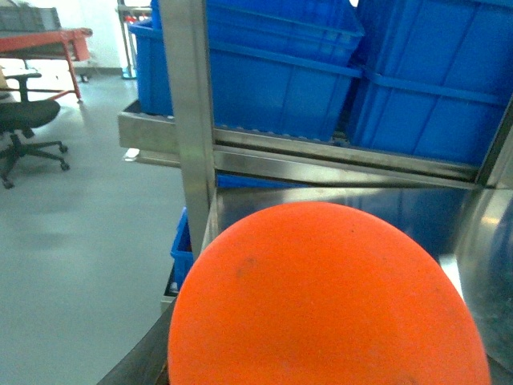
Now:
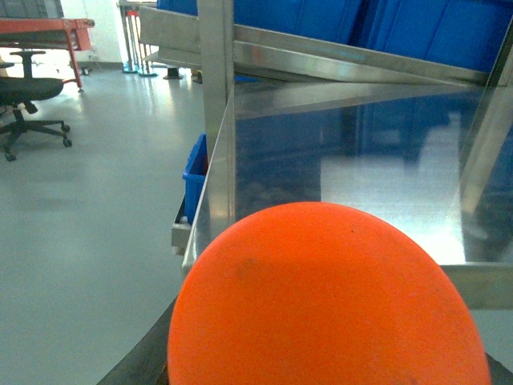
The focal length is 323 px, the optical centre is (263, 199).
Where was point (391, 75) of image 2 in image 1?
[377, 175]
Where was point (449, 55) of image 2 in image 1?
[438, 148]
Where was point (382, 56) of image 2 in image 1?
[369, 154]
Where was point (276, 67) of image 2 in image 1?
[259, 172]
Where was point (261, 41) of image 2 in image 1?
[243, 142]
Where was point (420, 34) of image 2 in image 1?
[408, 129]
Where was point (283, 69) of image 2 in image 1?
[265, 173]
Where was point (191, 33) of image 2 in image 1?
[171, 139]
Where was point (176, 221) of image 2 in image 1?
[166, 291]
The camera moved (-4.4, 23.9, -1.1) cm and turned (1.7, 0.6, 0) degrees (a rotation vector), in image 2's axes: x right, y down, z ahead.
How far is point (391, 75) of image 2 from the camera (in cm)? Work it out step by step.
Same point in image 1: (377, 175)
Lens distortion: small
Corrected for the turn = (377, 175) rotated by (-1.7, -0.6, 0) degrees = (373, 185)
Disparity in y = 185 - 75 = 110 px
Pixels from centre = 185 - 199 = -14 px
Depth = (focal length * move down - pixels from centre * move ahead) / disparity = (323 * 23.9 - (-14) * (-1.1)) / 110 = (7719.7 - 15.4) / 110 = 7704.3 / 110 = 70.0 cm
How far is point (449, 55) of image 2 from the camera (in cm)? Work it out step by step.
Same point in image 1: (438, 148)
Lens distortion: small
Corrected for the turn = (438, 148) rotated by (-1.7, -0.6, 0) degrees = (433, 158)
Disparity in y = 158 - 55 = 103 px
Pixels from centre = 158 - 199 = -41 px
Depth = (focal length * move down - pixels from centre * move ahead) / disparity = (323 * 23.9 - (-41) * (-1.1)) / 103 = (7719.7 - 45.1) / 103 = 7674.6 / 103 = 74.5 cm
